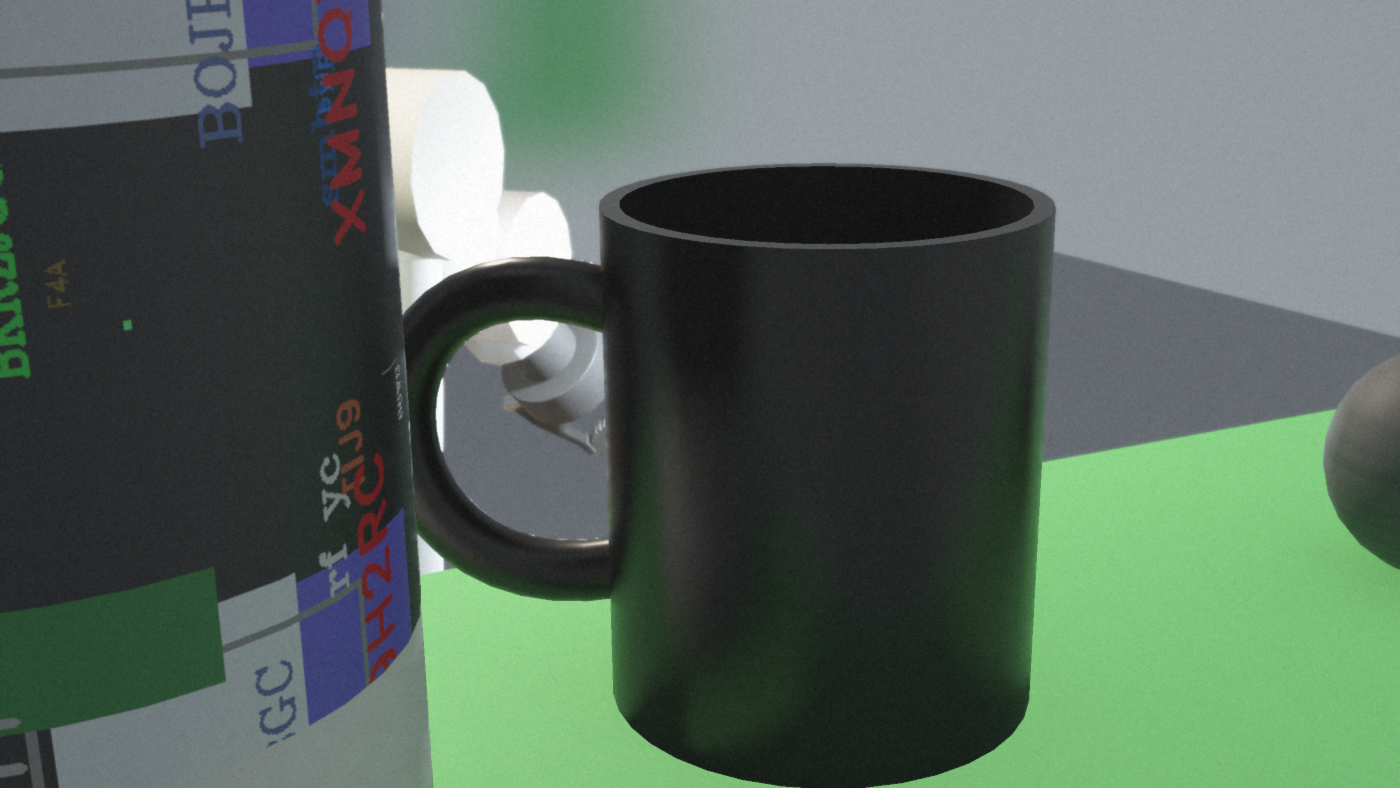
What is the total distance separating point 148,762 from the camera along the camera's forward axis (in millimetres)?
159

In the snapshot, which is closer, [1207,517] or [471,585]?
[471,585]

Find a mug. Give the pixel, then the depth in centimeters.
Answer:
[790,460], 22.0 centimeters

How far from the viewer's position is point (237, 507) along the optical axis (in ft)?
0.524

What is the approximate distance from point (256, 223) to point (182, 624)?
0.129 ft

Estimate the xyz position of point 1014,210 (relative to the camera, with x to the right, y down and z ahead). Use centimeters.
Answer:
(4.8, -2.8, 25.1)

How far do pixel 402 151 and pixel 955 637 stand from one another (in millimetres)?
705

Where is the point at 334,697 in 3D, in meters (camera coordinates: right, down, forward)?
(-0.039, 0.032, 0.175)

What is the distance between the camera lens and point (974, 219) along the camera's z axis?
0.857 ft

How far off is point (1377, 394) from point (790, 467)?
0.130m

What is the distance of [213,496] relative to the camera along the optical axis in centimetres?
15.7

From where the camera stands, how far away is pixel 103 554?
0.498 ft

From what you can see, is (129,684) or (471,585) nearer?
(129,684)

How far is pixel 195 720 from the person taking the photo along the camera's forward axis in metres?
0.161

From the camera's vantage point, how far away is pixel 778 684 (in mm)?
231

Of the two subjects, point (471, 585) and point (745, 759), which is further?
point (471, 585)

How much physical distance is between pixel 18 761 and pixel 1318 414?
1.057 feet

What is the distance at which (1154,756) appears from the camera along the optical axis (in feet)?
0.795
